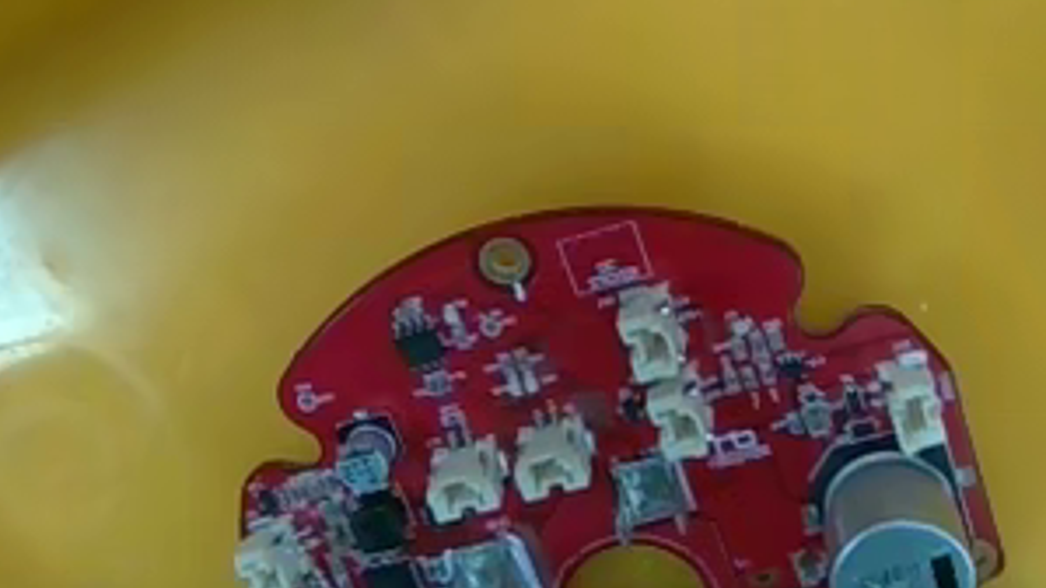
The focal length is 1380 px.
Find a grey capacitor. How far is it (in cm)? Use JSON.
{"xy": [893, 540], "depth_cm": 15.0}
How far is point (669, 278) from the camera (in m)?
0.160
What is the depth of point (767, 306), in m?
0.161
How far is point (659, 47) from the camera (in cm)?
17.0
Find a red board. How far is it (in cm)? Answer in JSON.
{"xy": [421, 355], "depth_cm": 16.3}
